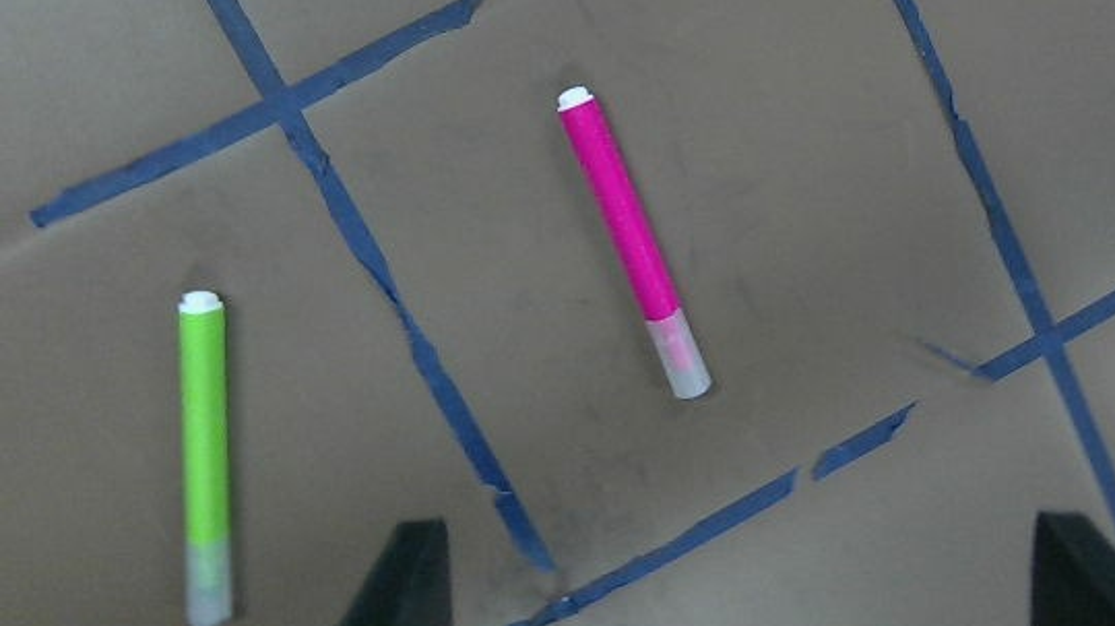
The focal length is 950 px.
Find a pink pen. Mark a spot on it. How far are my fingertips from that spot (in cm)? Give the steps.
Where the fingertips would meet: at (737, 547), depth ≈ 16.0 cm
Pink pen: at (585, 122), depth ≈ 37.2 cm
Ahead = object depth - fingertip depth = 37.2 - 16.0 = 21.2 cm
Right of the fingertips ≈ -4.5 cm
Down from the fingertips ≈ -8.6 cm
Distance = sqrt(ahead^2 + right^2 + down^2) = sqrt(21.2^2 + (-4.5)^2 + (-8.6)^2) = 23.3 cm
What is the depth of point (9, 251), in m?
0.359
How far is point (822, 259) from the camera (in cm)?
40.4
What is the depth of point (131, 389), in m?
0.371
